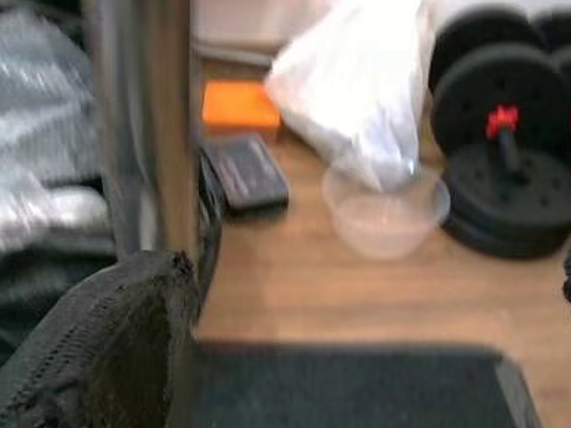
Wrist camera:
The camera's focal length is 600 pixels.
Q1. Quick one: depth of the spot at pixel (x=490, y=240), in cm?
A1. 75.2 centimetres.

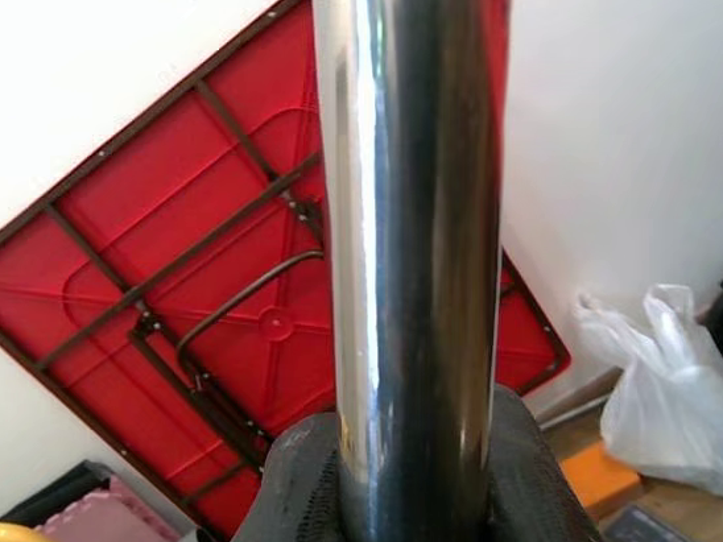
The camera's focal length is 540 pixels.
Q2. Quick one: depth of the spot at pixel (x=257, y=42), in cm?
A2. 85.2 centimetres.

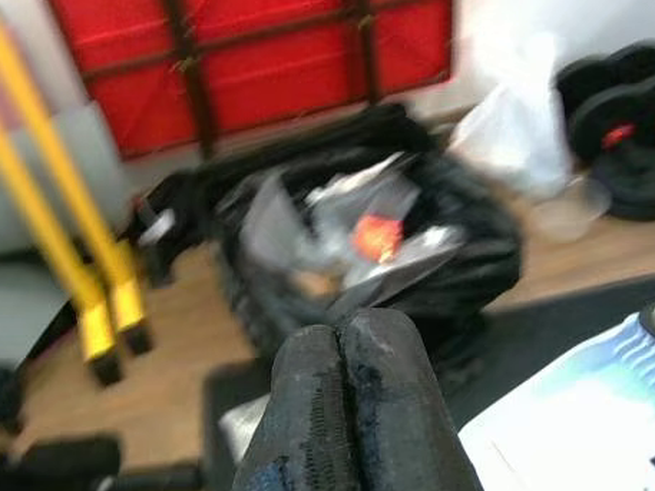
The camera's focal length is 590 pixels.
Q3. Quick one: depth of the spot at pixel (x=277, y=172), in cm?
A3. 105.9 centimetres.

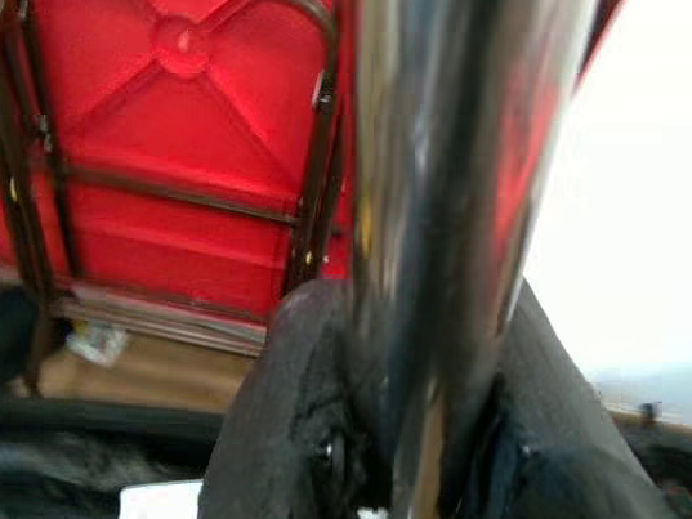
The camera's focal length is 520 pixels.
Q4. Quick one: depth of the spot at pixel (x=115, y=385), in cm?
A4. 92.2 centimetres.

